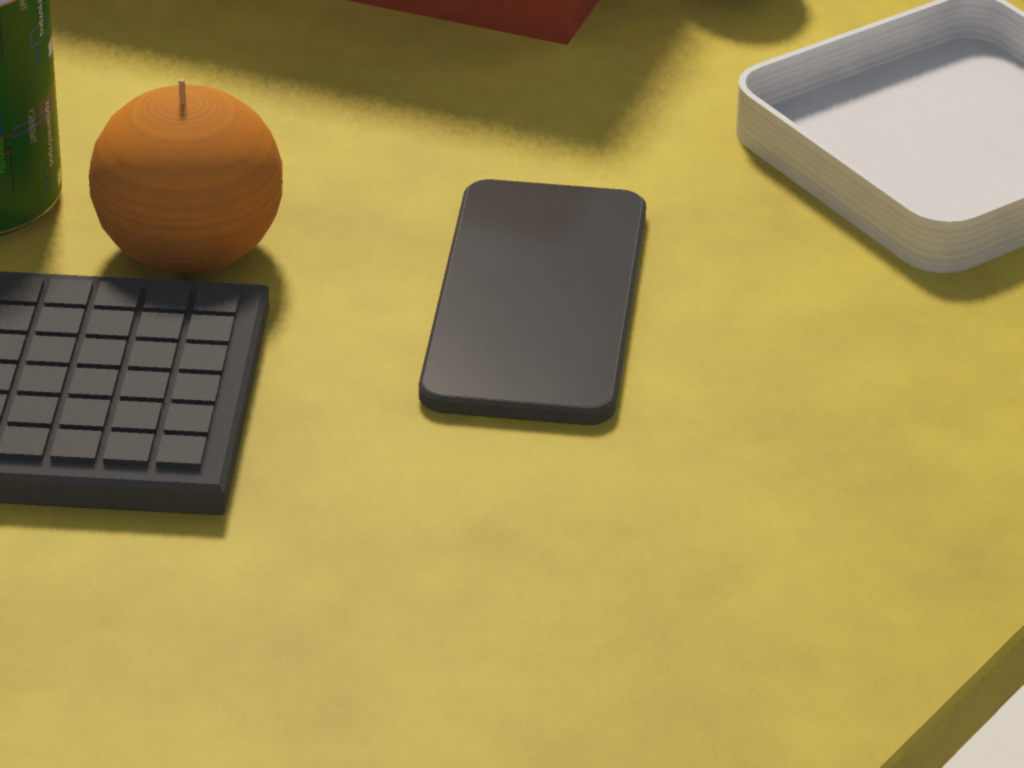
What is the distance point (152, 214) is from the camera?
1.310m

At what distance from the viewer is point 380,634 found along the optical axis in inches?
46.31

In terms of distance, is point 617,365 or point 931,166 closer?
point 617,365

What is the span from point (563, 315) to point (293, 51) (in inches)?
9.40

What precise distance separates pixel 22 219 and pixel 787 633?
376 millimetres

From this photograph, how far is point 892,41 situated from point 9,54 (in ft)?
1.285

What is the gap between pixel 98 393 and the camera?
1257 millimetres

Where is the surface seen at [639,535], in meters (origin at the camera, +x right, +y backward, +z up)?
(0.045, -1.223, -0.054)

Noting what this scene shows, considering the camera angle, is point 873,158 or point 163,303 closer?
point 163,303

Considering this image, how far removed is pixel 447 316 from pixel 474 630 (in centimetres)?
17.7

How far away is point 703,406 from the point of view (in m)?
1.286

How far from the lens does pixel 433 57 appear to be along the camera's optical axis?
1.489m

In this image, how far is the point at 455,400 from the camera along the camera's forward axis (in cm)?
127.4

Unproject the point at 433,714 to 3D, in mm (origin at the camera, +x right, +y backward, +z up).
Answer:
(-26, -1143, -110)

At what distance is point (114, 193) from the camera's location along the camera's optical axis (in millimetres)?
1316

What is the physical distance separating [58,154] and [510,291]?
19.6cm

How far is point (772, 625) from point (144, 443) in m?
0.236

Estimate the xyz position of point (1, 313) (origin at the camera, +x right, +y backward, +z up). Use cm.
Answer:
(-19.3, -129.8, 2.7)

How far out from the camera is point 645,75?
1.480 meters

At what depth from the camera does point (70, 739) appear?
1.130 metres
